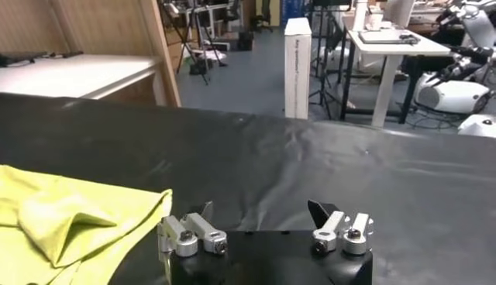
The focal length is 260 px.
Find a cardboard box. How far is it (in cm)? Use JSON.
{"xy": [298, 32], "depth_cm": 112.6}
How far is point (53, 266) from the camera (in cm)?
29.2
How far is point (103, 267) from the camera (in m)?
0.297
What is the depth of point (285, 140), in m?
0.532
